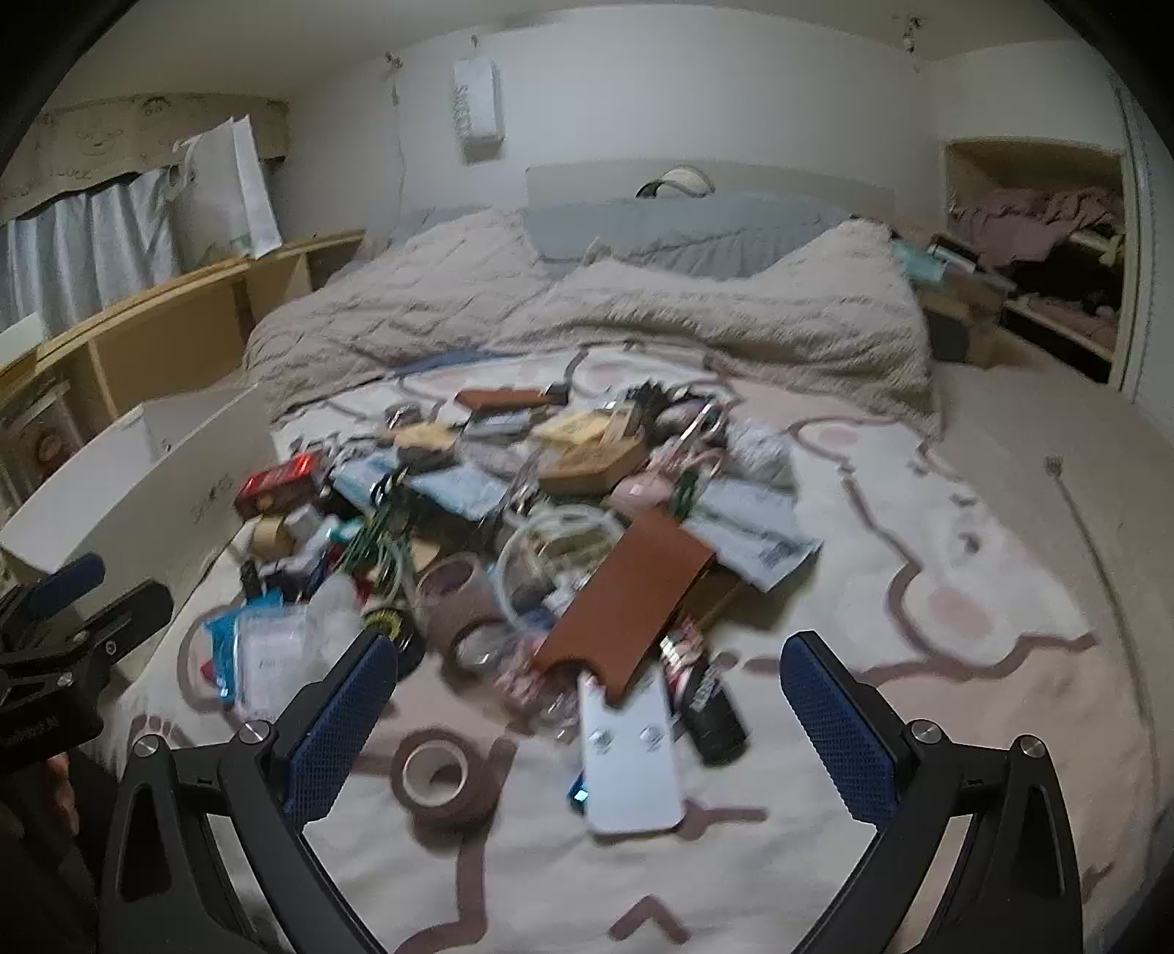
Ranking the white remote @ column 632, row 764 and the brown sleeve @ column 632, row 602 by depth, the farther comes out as the brown sleeve.
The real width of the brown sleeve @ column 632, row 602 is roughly 4.5 centimetres.
